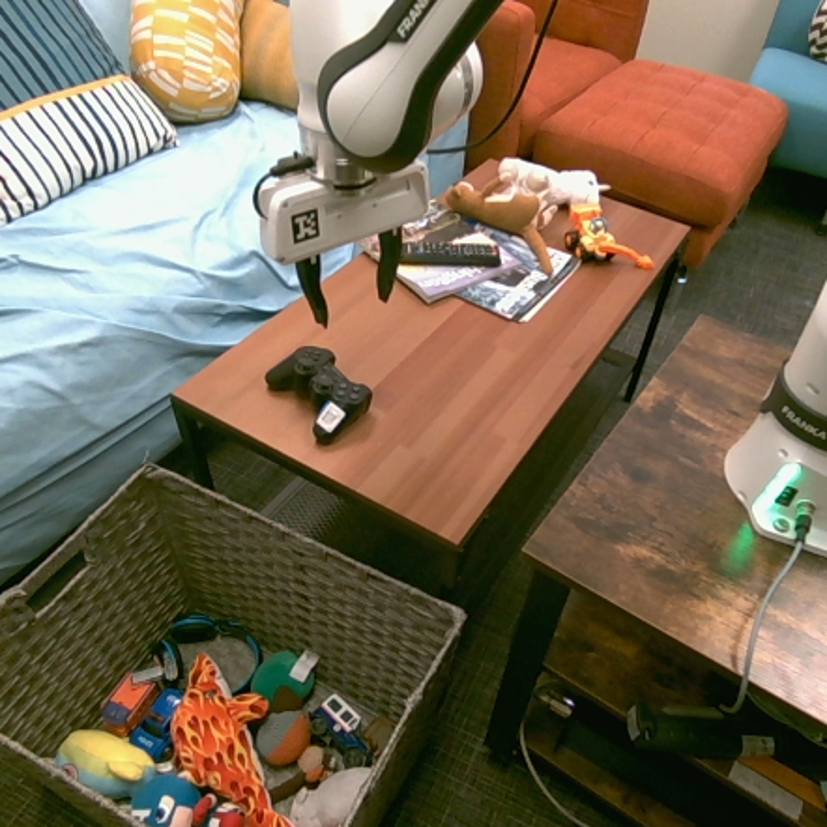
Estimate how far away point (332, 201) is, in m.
0.756
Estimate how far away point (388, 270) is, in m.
0.864
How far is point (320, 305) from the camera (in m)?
0.829
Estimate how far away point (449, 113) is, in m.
0.636
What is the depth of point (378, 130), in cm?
58.1
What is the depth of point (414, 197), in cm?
81.9
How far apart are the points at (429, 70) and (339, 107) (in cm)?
7.9
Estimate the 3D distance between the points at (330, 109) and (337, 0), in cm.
11.7
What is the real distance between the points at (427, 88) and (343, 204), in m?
0.229
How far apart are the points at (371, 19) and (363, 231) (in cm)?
21.3
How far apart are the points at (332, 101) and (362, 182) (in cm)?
15.3
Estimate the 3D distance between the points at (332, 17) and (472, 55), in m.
0.125
